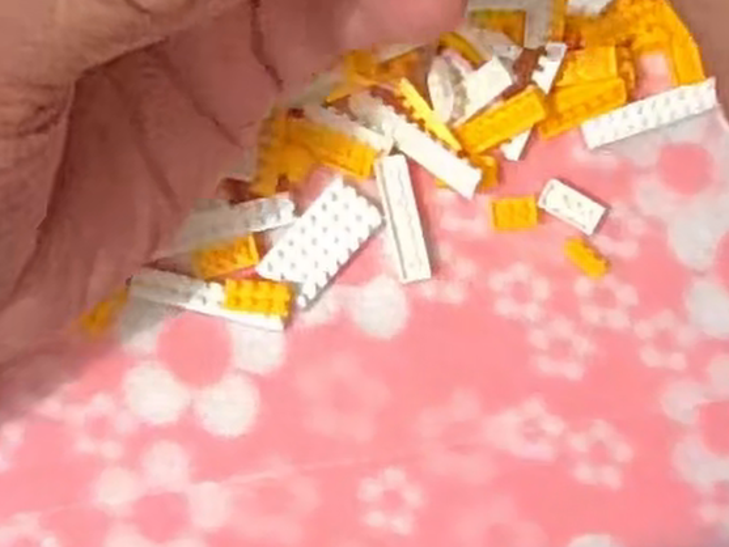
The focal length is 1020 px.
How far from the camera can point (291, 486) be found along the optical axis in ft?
0.855

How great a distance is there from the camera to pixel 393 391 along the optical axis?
26.0 cm

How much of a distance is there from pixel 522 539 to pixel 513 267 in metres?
0.070

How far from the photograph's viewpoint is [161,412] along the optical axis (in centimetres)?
25.9

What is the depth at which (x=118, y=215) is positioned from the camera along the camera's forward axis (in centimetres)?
21.6

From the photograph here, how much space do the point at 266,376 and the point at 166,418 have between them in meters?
0.027

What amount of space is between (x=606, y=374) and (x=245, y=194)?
103 mm

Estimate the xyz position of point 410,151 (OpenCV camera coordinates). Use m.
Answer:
(0.012, -0.031, 0.259)

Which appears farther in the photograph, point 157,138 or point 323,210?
point 323,210

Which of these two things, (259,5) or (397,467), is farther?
(397,467)

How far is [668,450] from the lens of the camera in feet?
0.862

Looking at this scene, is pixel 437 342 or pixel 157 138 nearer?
pixel 157 138

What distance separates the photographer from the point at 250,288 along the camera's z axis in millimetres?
252

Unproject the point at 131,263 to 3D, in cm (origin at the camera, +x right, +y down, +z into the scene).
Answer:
(-5.0, -0.2, 22.3)

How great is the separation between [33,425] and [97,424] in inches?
0.62

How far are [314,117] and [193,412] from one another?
0.264 ft

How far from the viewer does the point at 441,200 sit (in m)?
0.264

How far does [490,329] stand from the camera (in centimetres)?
26.3

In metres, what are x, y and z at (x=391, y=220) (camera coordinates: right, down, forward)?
(0.007, -0.013, 0.259)

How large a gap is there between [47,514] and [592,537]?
138 mm

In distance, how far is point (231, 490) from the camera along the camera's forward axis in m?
0.260
